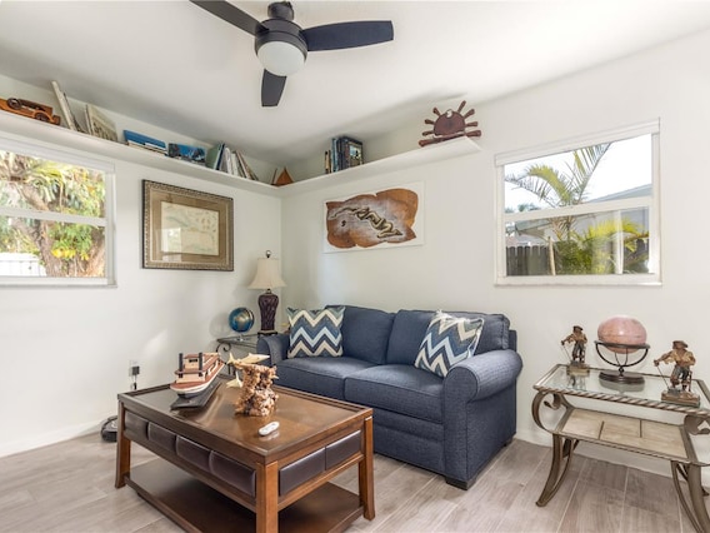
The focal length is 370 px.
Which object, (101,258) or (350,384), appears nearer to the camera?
(350,384)

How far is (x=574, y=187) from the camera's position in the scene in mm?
2530

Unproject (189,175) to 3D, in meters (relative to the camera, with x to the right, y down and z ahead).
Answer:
(-1.53, -0.84, 3.44)

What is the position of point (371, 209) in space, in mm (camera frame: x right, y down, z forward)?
(162, -540, 3513)

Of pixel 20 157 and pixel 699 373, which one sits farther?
pixel 20 157

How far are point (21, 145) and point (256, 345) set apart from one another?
7.08 ft

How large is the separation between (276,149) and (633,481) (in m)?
3.81

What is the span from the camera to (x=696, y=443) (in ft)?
6.66

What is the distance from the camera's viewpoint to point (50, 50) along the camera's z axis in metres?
2.22

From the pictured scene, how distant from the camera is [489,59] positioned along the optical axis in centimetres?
230

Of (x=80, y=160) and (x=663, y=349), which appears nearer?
(x=663, y=349)

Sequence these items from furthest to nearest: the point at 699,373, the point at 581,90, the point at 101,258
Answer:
the point at 101,258 > the point at 581,90 > the point at 699,373

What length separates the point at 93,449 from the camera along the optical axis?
8.18 ft

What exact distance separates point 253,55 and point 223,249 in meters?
1.95

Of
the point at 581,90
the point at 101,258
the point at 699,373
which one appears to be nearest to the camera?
the point at 699,373

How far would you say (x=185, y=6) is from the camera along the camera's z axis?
188cm

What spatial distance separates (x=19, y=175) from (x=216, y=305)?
1.78m

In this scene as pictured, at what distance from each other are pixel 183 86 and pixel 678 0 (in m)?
2.93

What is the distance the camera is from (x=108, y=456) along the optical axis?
7.86ft

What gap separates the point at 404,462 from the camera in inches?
88.2

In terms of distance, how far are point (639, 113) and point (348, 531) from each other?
110 inches

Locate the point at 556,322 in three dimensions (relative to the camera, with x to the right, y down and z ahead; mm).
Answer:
(1363, 375, 2492)

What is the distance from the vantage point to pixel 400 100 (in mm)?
2831
